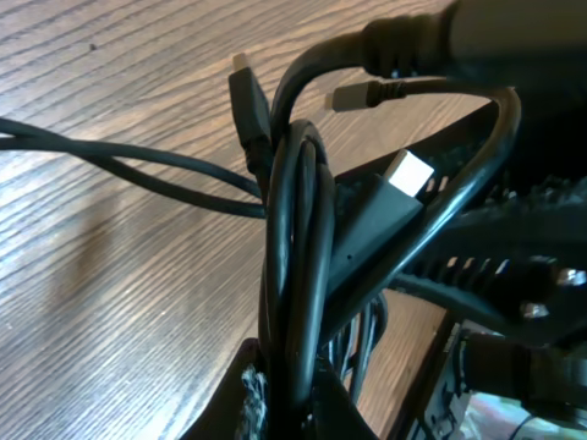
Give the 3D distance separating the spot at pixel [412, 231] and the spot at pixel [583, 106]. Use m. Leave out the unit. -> 0.067
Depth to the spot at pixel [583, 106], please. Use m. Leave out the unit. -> 0.114
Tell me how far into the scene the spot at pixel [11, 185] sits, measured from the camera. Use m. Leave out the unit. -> 0.197
